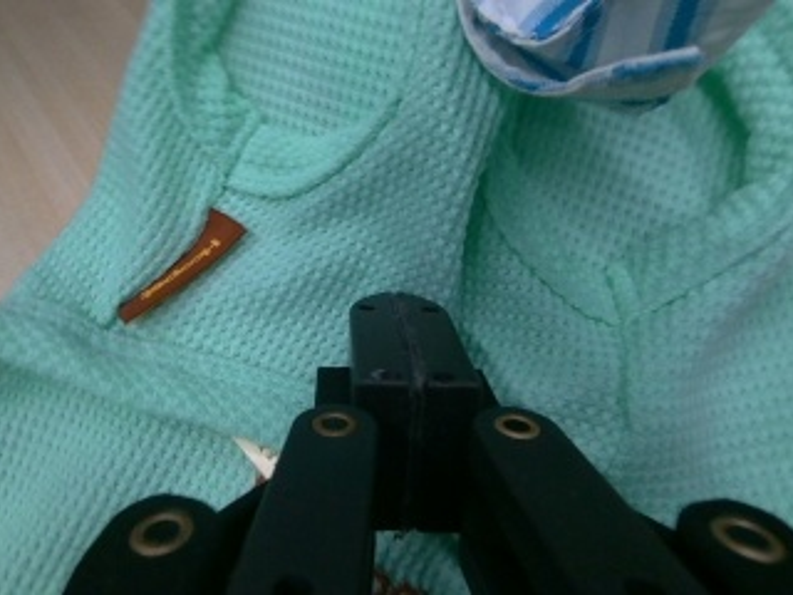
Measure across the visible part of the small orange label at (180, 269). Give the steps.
Physical size ≈ 3.5 cm
Opposite edges: (129, 321), (232, 218)
Size in the image = sqrt((232 - 129)^2 + (321 - 218)^2) = 146 px
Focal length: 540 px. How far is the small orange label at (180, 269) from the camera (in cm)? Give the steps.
Distance = focal length * physical size / size in the image = 540 * 3.5 / 146 = 12.9 cm
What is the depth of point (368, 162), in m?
0.118
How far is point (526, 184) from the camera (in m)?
0.132
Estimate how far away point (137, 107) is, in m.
0.142
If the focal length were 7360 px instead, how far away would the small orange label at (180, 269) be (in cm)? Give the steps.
Distance = focal length * physical size / size in the image = 7360 * 3.5 / 146 = 176.4 cm
